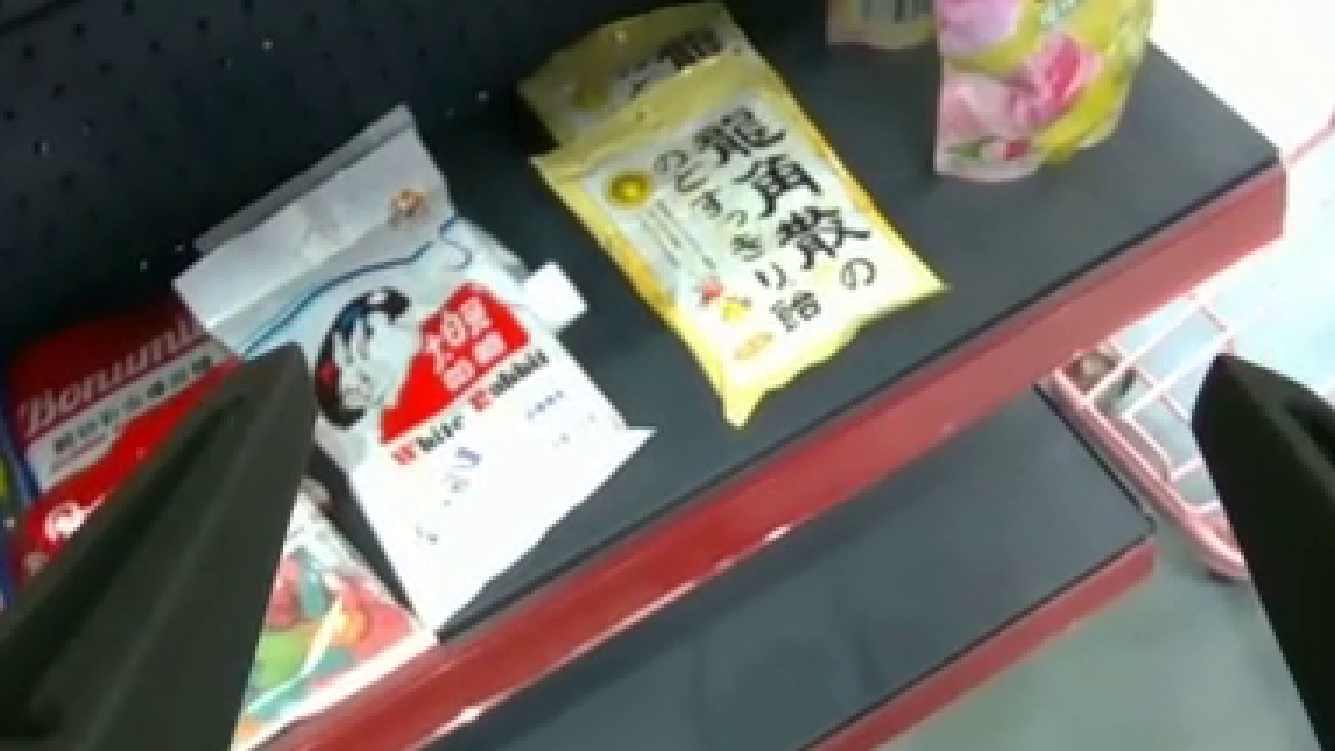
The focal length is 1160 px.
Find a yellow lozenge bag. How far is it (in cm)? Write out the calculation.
Position in the image: (704, 183)
Opposite edges: (643, 296), (830, 155)
Size in pixels = sqrt((830 - 643)^2 + (296 - 155)^2) = 234 px
True size ≈ 12.9 cm
Depth = focal length * true size / size in pixels = 1160 * 12.9 / 234 = 63.9 cm
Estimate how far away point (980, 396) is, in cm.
61.5
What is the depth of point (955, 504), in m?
0.968
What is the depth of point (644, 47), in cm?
67.4
